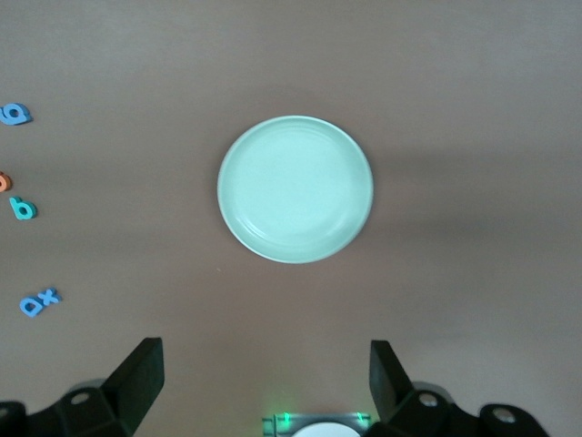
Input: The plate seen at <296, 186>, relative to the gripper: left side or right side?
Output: right
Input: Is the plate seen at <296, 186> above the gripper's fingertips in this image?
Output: yes
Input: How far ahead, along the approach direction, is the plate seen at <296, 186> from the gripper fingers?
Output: 0.319 meters
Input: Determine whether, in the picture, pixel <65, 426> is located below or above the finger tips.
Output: below
